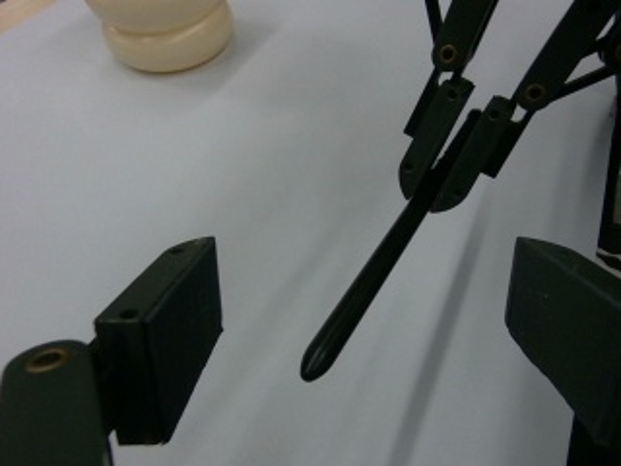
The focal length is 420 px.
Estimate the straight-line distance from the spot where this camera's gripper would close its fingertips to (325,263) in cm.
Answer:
11.7

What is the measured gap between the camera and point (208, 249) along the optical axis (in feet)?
0.307

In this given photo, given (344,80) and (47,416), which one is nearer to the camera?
(47,416)

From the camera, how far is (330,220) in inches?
9.72

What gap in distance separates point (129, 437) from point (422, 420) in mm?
141

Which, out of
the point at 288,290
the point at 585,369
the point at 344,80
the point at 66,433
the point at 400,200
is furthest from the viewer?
the point at 344,80

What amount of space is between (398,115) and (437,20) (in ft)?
0.572

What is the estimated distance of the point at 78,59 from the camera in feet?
1.178

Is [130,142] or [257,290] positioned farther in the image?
[130,142]

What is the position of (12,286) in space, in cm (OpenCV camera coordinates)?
(-15.9, 2.8, 23.1)

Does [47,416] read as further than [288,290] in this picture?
No

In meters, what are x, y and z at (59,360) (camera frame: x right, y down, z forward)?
(-0.038, 0.019, 0.066)

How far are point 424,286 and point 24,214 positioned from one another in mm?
239

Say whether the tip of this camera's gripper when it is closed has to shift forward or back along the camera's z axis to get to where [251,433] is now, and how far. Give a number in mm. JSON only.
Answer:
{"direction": "forward", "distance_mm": 68}

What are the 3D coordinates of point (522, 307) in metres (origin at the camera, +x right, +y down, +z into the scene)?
(0.048, 0.017, 0.093)

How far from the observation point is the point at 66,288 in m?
0.228

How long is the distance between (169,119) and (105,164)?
0.181 feet

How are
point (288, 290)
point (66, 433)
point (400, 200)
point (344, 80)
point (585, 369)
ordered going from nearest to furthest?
point (66, 433)
point (585, 369)
point (288, 290)
point (400, 200)
point (344, 80)

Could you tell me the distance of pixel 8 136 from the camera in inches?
11.95

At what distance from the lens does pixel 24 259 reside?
0.791 ft

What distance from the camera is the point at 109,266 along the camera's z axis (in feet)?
0.772

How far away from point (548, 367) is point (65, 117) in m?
0.343

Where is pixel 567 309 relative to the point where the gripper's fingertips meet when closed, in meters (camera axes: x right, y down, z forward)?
(0.034, 0.007, -0.035)

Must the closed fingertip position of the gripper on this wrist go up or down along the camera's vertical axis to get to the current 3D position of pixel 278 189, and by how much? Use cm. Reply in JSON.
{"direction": "up", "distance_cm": 3.5}

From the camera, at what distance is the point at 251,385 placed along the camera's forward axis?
193mm

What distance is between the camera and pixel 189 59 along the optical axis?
12.89 inches

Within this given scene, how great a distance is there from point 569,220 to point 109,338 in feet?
0.824
